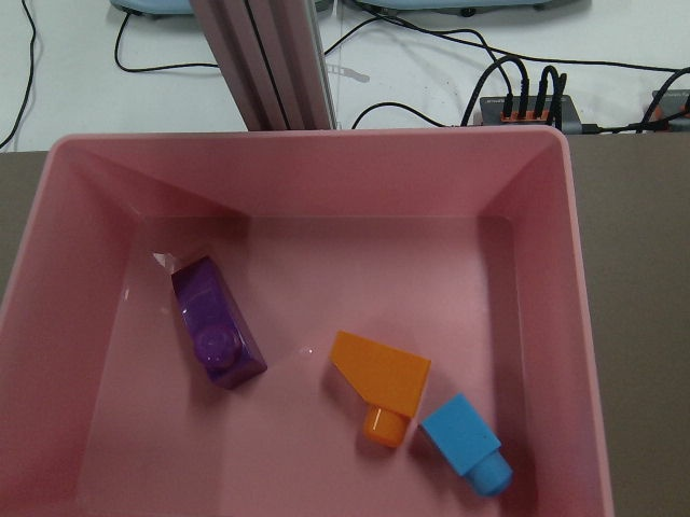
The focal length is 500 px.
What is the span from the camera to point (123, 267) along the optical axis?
39.3 cm

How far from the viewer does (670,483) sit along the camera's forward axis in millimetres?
304

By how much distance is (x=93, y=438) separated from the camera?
0.35m

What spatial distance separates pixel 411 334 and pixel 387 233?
8.1cm

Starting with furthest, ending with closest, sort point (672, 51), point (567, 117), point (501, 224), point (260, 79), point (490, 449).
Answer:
point (672, 51) → point (567, 117) → point (501, 224) → point (260, 79) → point (490, 449)

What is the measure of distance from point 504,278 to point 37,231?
311 mm

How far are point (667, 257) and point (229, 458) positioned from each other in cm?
33.8

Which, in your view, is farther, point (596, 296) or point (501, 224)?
point (501, 224)

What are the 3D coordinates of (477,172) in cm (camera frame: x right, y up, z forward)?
(8.7, 5.6, 33.2)

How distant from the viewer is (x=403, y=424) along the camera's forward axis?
12.24 inches

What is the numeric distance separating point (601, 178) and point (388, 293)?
0.19 metres

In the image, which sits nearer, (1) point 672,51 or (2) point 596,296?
(2) point 596,296

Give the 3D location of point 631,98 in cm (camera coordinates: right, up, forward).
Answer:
(30.5, 17.0, 53.2)

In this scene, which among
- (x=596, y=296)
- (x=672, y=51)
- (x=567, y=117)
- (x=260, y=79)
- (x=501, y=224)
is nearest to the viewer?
(x=260, y=79)

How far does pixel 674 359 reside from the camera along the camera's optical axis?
331 mm

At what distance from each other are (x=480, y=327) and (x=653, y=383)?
0.378 ft

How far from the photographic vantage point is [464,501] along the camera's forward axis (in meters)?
0.31

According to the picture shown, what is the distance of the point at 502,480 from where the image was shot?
11.23 inches

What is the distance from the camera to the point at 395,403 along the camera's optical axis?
0.31m

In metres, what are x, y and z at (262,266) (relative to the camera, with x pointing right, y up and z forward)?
(-0.065, -0.008, 0.385)

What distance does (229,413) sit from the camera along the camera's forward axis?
1.134 ft

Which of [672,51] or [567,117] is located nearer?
[567,117]

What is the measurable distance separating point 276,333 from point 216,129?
1.019 feet
